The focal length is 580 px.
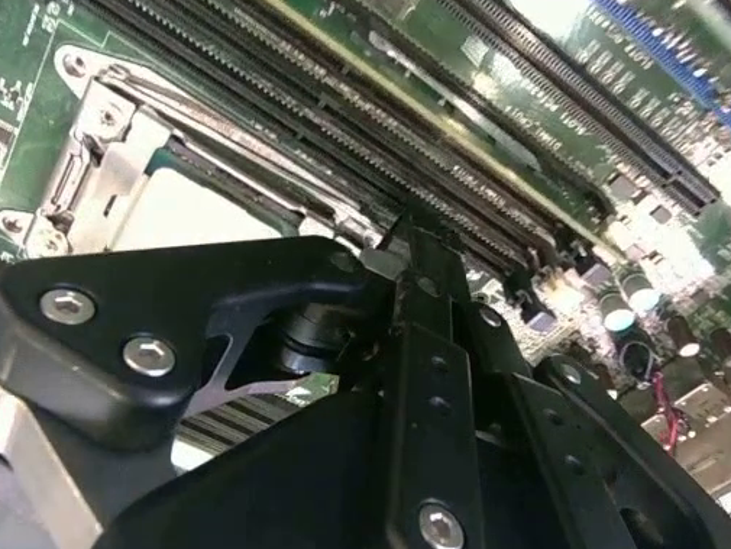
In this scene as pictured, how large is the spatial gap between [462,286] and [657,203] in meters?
0.063

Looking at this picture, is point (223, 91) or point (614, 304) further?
point (614, 304)

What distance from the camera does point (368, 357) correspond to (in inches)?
4.48

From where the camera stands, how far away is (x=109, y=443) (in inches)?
2.79

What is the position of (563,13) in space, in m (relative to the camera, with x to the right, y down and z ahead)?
(0.045, -0.059, 0.128)

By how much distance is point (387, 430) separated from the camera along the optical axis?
0.257 ft

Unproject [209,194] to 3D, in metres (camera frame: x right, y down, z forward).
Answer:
(-0.041, -0.021, 0.153)

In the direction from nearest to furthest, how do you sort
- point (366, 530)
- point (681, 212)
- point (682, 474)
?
point (366, 530)
point (682, 474)
point (681, 212)

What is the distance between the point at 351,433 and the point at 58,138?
12.3cm

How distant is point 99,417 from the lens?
0.069 meters

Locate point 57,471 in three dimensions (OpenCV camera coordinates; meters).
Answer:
(-0.036, 0.023, 0.067)

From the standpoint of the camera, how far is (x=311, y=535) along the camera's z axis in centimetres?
6.4

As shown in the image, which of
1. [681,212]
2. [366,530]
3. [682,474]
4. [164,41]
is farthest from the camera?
[681,212]

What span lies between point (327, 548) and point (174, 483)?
0.061 feet

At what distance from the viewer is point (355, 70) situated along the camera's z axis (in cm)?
13.7

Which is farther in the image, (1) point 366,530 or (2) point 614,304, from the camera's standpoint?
(2) point 614,304

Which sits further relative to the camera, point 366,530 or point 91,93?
point 91,93

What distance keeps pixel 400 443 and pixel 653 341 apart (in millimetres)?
136

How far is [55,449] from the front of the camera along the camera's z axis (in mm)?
68

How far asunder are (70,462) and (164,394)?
1.3cm

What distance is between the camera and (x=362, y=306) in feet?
0.380

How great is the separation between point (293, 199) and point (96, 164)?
0.052 meters

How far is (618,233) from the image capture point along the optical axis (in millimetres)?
155
